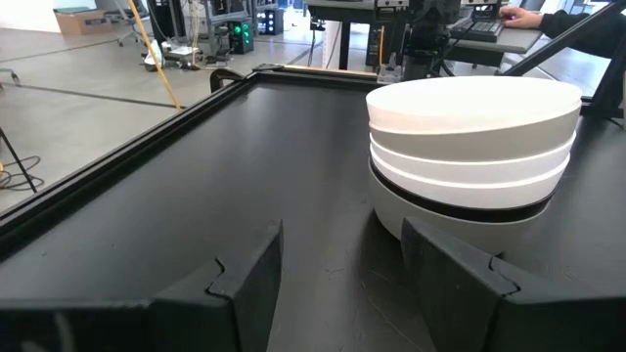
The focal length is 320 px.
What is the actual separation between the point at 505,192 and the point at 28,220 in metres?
0.42

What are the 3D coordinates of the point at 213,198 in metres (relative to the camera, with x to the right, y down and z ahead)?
(-0.115, 0.022, 0.357)

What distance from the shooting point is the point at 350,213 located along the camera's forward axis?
340 mm

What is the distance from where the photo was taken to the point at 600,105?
610mm

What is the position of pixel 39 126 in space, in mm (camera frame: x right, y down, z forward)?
(-2441, -465, 2766)

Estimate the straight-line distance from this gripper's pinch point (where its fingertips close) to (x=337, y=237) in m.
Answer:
0.20

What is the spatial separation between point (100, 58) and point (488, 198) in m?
6.14

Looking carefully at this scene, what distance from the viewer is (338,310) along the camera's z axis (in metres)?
0.24

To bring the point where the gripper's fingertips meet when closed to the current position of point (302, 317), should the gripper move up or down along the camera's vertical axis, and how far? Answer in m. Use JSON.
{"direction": "down", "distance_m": 0.083}

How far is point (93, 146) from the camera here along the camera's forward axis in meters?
2.50

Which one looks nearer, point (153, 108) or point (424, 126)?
point (424, 126)

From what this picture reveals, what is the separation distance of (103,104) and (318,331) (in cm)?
387.2

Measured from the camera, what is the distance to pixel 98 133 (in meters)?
2.69

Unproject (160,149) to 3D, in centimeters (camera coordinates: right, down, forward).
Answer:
(-22.4, -4.3, 45.5)

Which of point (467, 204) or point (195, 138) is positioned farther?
point (195, 138)

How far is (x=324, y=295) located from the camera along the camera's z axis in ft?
0.82

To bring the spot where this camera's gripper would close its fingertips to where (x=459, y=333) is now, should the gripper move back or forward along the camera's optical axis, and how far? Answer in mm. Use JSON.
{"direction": "back", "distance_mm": 38}

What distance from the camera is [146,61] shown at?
4571mm

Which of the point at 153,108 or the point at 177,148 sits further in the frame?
the point at 153,108

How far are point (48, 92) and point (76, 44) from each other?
8.556 feet

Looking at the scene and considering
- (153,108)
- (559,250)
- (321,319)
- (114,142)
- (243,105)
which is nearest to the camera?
(321,319)

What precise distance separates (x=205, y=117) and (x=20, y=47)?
6.63 meters

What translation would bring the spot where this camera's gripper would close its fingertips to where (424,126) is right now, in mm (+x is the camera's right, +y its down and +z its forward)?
(62, -54, 98)

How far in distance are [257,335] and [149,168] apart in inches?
15.54

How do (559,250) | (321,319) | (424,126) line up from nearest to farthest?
(424,126)
(321,319)
(559,250)

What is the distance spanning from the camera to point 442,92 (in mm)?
280

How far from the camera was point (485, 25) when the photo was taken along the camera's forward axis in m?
1.07
